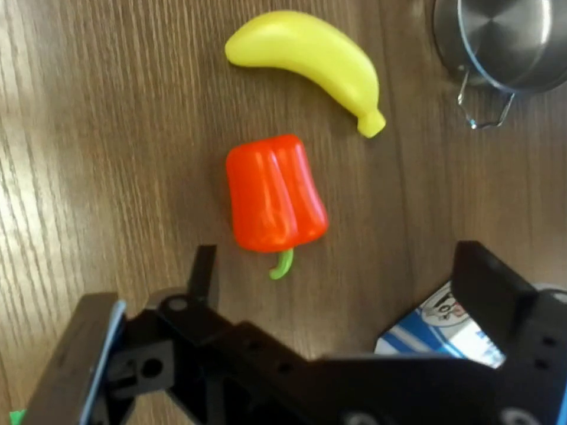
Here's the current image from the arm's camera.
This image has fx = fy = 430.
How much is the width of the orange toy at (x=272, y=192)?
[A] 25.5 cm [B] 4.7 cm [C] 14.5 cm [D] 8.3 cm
B

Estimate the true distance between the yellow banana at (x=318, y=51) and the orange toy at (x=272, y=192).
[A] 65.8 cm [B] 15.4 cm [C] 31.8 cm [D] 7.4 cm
D

